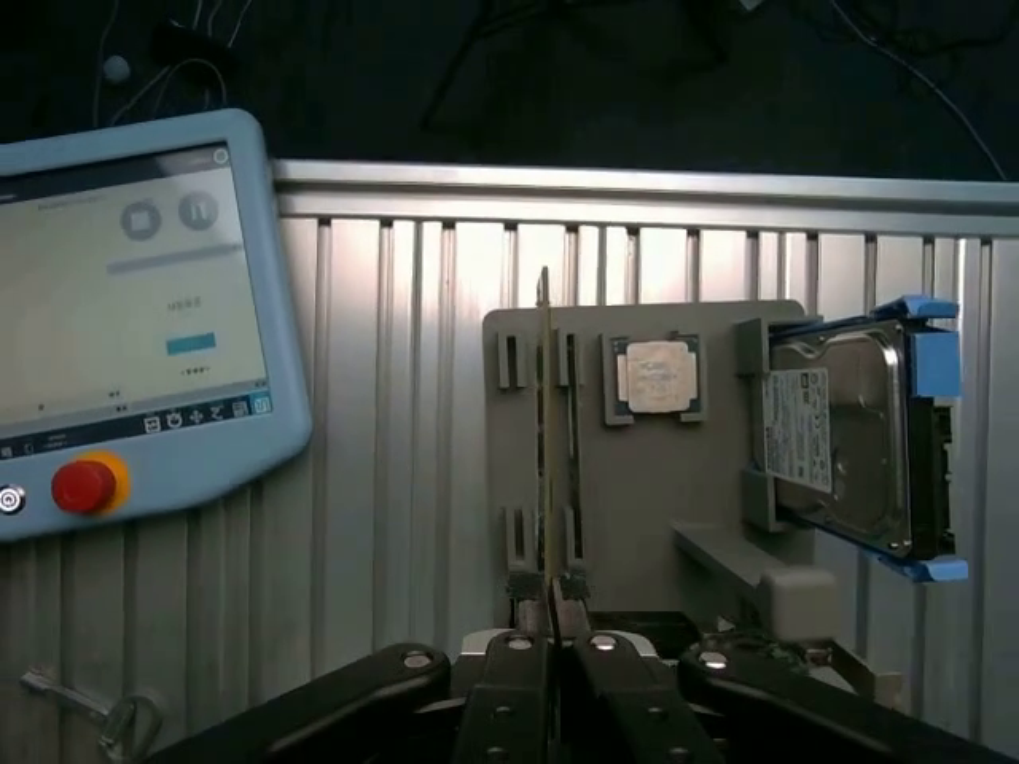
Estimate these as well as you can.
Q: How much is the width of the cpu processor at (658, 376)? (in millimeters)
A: Roughly 55 mm.
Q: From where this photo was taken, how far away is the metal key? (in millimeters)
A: Its depth is about 392 mm.
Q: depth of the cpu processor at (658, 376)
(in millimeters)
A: About 386 mm.
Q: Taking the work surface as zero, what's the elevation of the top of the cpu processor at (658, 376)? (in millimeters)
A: Its top is 22 mm up.
